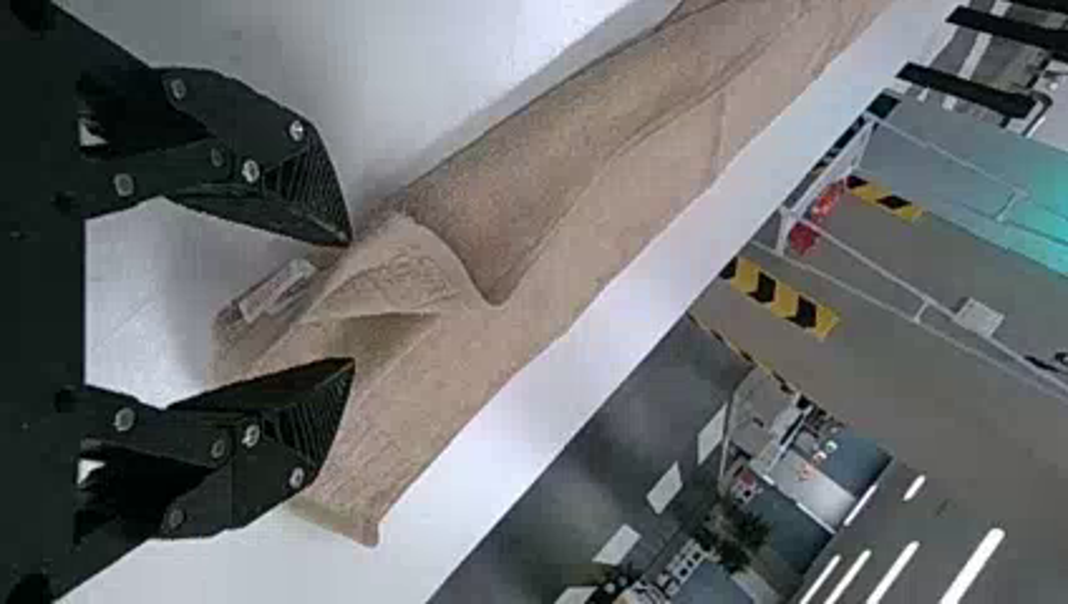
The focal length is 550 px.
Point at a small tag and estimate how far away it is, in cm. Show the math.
Location: (268, 298)
Endpoints: (245, 316), (313, 265)
Size in pixels = √((313 - 245)² + (316 - 265)²) = 85 px
Actual size ≈ 4.2 cm
Depth = focal length × actual size / size in pixels = 550 × 4.2 / 85 = 27.2 cm
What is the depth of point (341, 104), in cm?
26.7
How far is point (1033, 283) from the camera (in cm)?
201.7
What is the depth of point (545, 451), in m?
0.610
